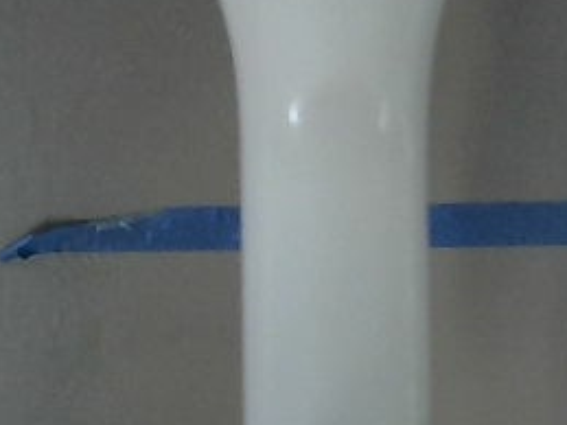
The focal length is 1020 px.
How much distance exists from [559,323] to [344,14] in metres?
0.12

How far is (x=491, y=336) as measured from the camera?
221mm

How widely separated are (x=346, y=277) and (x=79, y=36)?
0.09 metres

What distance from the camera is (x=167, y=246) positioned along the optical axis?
210 millimetres

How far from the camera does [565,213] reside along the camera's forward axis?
0.694ft

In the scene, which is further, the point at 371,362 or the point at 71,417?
the point at 71,417

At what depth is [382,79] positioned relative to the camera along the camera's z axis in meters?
0.13

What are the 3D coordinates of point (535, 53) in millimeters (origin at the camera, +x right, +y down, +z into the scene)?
(48, -30, 198)

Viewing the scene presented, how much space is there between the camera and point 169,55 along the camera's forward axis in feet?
0.64

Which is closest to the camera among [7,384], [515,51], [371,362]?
[371,362]

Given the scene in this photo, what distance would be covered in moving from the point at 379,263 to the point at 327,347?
0.01 metres

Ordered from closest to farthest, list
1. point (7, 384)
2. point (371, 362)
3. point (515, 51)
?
1. point (371, 362)
2. point (515, 51)
3. point (7, 384)

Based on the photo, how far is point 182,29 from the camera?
0.19 metres

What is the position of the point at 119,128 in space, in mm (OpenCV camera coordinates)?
(-32, -16, 200)

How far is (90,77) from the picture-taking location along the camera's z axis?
0.643 ft

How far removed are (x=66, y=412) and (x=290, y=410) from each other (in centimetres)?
11.3

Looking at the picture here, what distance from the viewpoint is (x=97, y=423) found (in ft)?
0.74

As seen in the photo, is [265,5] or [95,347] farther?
[95,347]

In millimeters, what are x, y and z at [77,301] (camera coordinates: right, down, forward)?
(-44, 19, 214)

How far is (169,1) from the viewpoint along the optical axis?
0.19 m

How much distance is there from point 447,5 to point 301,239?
8.5cm

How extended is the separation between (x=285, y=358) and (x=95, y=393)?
10.8 cm

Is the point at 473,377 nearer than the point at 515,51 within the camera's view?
No
